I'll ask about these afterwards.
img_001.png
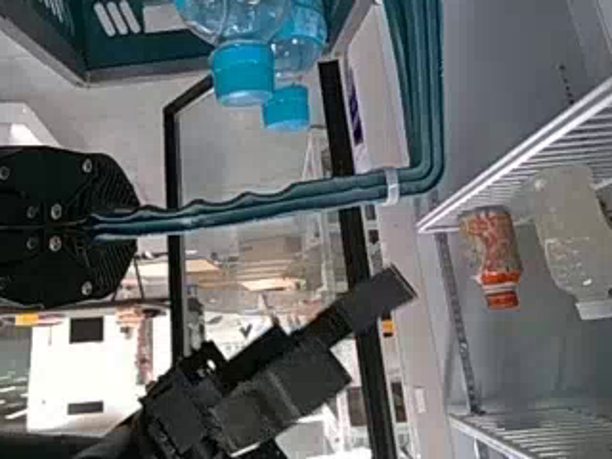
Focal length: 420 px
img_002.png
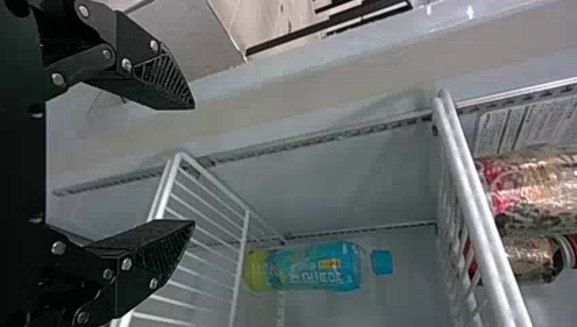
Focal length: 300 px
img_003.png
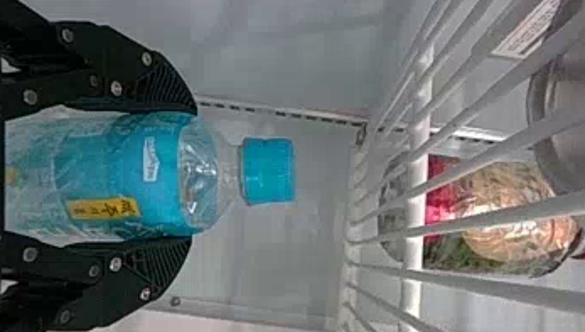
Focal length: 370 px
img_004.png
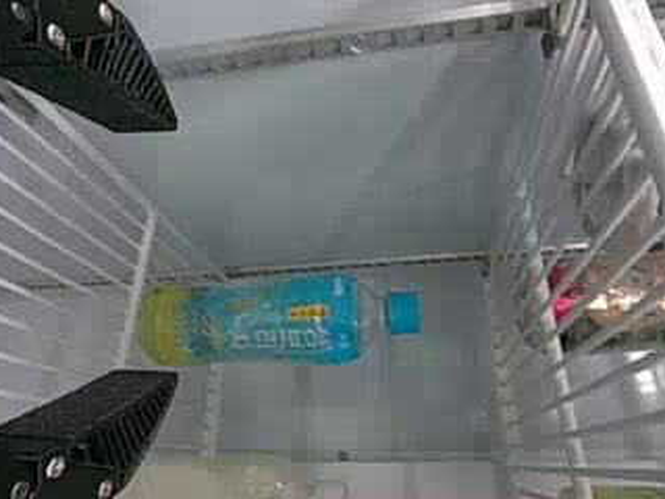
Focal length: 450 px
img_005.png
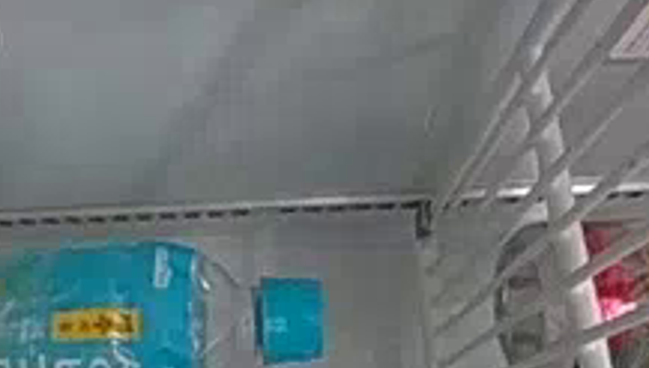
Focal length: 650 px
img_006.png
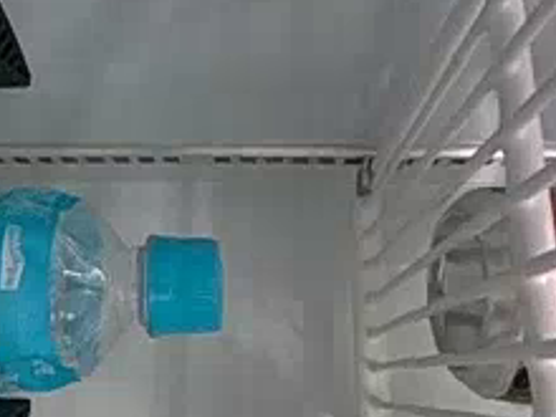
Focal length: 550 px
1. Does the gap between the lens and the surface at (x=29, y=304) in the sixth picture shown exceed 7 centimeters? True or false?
True.
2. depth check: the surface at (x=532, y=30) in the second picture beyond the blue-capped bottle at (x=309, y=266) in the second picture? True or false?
False.
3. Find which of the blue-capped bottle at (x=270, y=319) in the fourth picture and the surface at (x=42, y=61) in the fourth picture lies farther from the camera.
The farther one is the blue-capped bottle at (x=270, y=319) in the fourth picture.
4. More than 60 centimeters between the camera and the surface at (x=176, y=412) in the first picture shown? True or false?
False.
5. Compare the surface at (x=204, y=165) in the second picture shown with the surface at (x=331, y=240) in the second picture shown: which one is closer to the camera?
The surface at (x=204, y=165) in the second picture shown is in front.
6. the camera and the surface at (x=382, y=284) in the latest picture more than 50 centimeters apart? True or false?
False.
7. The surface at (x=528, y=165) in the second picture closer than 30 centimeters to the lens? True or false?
True.
